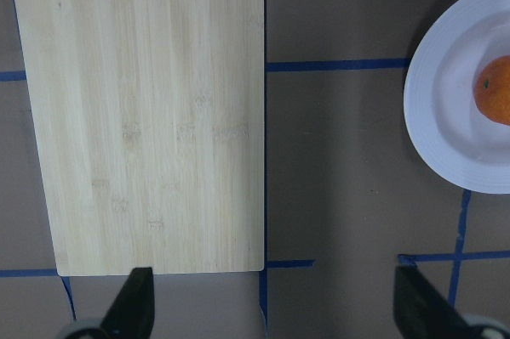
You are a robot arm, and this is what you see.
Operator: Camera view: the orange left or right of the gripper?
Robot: Right
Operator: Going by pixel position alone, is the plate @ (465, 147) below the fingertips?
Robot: No
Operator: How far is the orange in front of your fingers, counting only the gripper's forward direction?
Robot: 25.7 cm
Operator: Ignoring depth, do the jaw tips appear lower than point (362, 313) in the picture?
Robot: No
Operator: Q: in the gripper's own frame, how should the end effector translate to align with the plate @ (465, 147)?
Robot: 22.9 cm to the right and 1.5 cm up
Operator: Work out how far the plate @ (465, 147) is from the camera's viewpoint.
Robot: 42.7 cm
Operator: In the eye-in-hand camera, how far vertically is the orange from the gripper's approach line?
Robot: 7.9 cm up
